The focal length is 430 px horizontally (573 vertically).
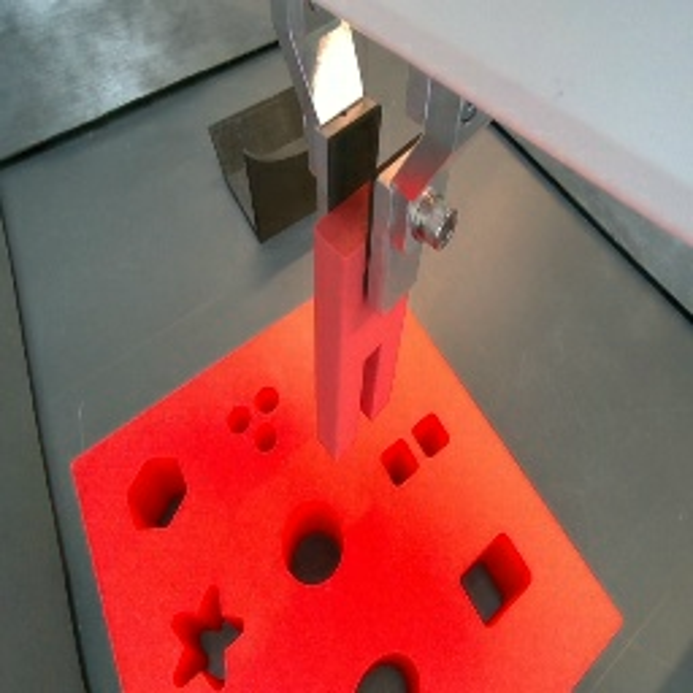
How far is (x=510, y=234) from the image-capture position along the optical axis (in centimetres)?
40.7

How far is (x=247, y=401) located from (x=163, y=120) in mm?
338

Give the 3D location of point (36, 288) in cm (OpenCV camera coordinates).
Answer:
(-27.4, -4.2, 38.2)

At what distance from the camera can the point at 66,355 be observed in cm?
35.1

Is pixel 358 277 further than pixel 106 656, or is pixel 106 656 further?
pixel 106 656

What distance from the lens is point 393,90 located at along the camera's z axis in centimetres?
50.7

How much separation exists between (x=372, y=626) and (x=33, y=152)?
0.507m

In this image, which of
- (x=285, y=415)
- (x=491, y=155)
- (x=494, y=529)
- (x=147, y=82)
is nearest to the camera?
(x=494, y=529)

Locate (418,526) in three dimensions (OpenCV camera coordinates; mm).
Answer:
(46, 76, 241)

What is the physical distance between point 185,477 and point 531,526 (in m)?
0.204

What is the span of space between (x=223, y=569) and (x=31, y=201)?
37.9cm

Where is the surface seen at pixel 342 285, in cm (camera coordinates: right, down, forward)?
(0.1, -1.5, 13.3)

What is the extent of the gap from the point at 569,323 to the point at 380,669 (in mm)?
262

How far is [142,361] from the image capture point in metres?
0.347

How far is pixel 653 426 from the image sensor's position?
321 mm

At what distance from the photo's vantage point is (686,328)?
1.178 ft

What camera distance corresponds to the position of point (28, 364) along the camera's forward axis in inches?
13.69

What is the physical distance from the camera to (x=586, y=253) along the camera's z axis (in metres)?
0.396

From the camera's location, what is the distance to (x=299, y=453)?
0.260m

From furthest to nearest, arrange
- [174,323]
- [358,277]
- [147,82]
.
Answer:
[147,82], [174,323], [358,277]

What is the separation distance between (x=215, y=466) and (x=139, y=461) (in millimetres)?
47

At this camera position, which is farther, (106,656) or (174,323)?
(174,323)

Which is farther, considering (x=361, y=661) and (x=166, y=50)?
(x=166, y=50)
